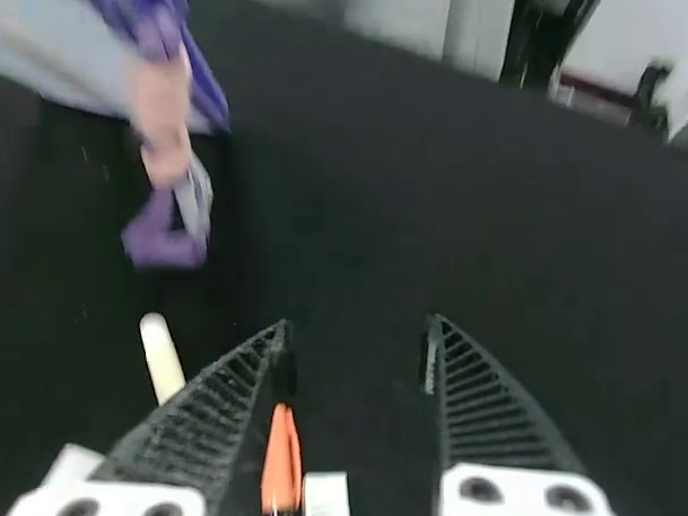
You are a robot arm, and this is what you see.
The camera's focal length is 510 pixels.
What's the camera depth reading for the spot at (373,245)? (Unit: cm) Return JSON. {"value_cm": 26.9}
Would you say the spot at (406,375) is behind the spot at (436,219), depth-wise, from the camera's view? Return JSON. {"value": false}
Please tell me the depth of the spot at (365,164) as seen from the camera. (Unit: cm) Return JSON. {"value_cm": 30.0}
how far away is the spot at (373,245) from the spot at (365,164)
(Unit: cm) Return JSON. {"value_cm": 5.8}
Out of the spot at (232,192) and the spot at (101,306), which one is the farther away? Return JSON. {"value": "spot at (232,192)"}
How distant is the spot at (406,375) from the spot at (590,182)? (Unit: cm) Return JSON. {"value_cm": 17.8}
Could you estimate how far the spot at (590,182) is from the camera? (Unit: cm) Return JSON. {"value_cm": 31.2}
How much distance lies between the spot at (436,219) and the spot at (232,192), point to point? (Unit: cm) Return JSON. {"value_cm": 11.4}
